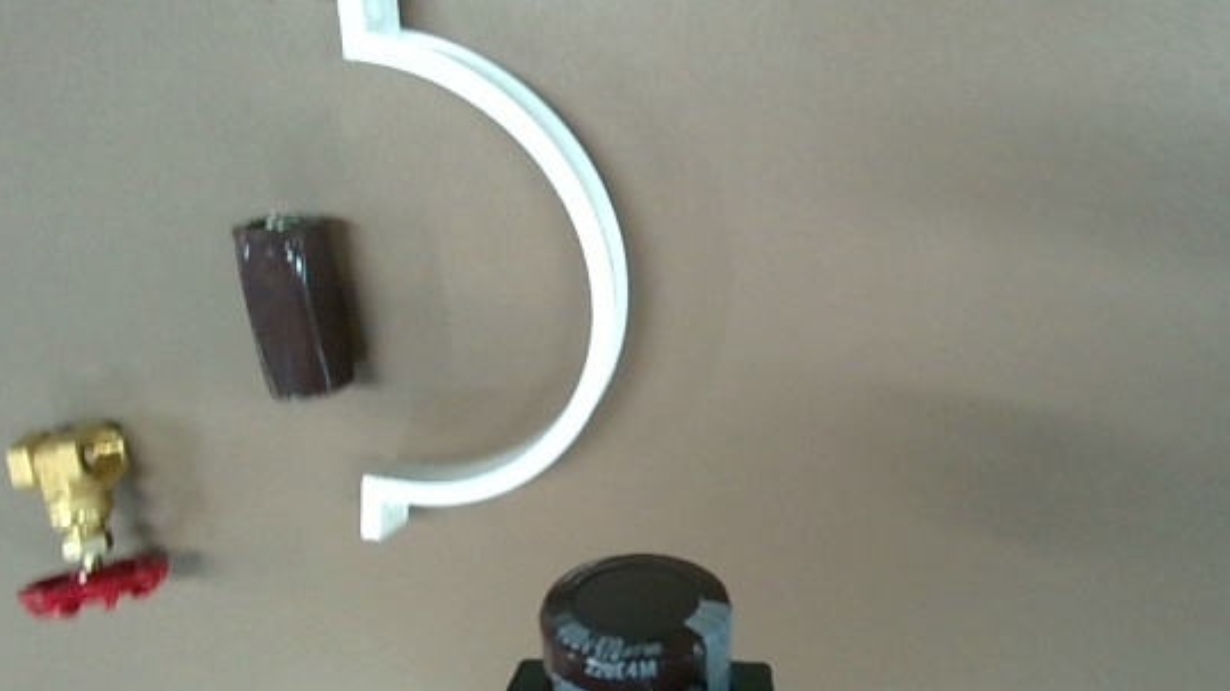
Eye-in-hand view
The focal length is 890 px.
Query: In the robot's view, is the dark brown capacitor at (286, 251) narrower than 7 cm? (yes/no)
Result: Yes.
Query: Looking at the picture, would you say the dark maroon capacitor at (635, 626) is left or right of the curved white plastic bracket at (373, 33)?
Result: Right.
Query: The dark brown capacitor at (286, 251) stays put while the dark maroon capacitor at (635, 626) is moved to it. Is that move closer to the camera or farther from the camera?
Result: Farther.
Query: The dark maroon capacitor at (635, 626) doesn't move. Which way, right or left, does the dark brown capacitor at (286, 251) need to travel in the image to reach it?
Result: Right.
